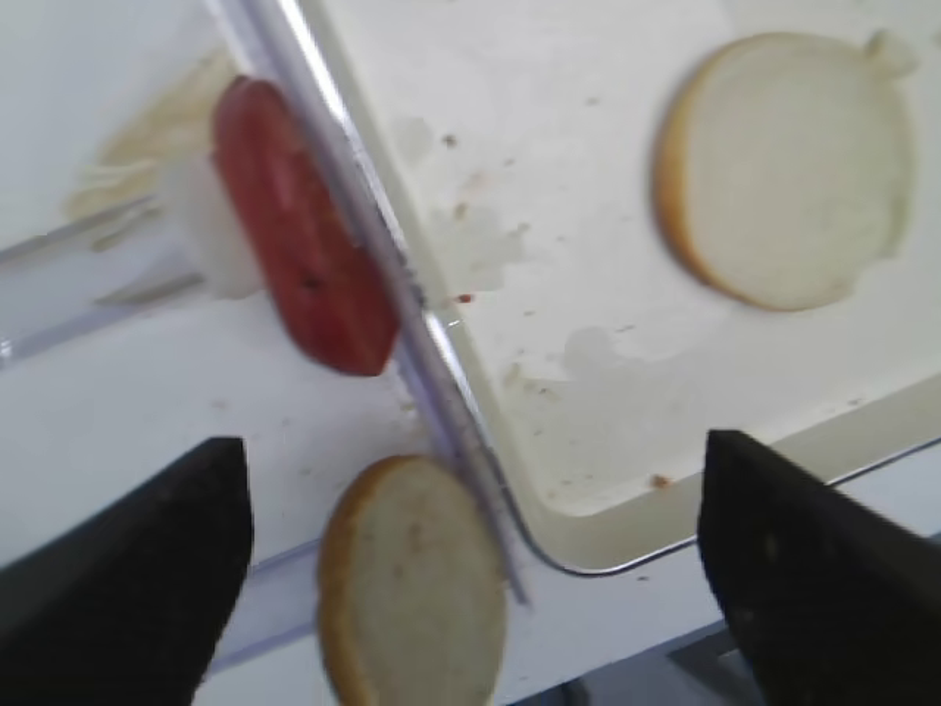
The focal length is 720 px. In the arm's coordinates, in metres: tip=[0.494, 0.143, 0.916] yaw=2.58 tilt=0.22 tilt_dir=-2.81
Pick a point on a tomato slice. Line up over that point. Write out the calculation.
Tomato slice: pixel (325, 280)
Spot straight below the gripper: (419, 327)
Offset right in the image: about -0.028 m
Offset up in the image: about 0.025 m
Image right, in the arm's axes = (cos(yaw), sin(yaw)) = (cos(2.58), sin(2.58)) = (-0.846, 0.533)
Image up, in the arm's axes = (-sin(yaw), cos(yaw)) = (-0.533, -0.846)
Move = offset right * image right + offset up * image up = -0.028 * (-0.846, 0.533) + 0.025 * (-0.533, -0.846) = (0.010, -0.036) m
Goal = tip + move = (0.494, 0.143) + (0.010, -0.036) = (0.504, 0.107) m
Distance to move = sqrt(0.010^2 + (-0.036)^2) = 0.037 m
Lined up before moving (within 0.02 m)? 0.037 >= 0.02, so no
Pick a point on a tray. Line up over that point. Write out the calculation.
Tray: pixel (485, 128)
Spot straight below the gripper: (419, 327)
Offset right in the image: about 0.024 m
Offset up in the image: about 0.066 m
Image right, in the arm's axes = (cos(yaw), sin(yaw)) = (cos(2.58), sin(2.58)) = (-0.846, 0.533)
Image up, in the arm's axes = (-sin(yaw), cos(yaw)) = (-0.533, -0.846)
Move = offset right * image right + offset up * image up = 0.024 * (-0.846, 0.533) + 0.066 * (-0.533, -0.846) = (-0.055, -0.043) m
Goal = tip + move = (0.494, 0.143) + (-0.055, -0.043) = (0.439, 0.100) m
Distance to move = sqrt((-0.055)^2 + (-0.043)^2) = 0.070 m
Lined up before moving (within 0.02 m)? 0.070 >= 0.02, so no
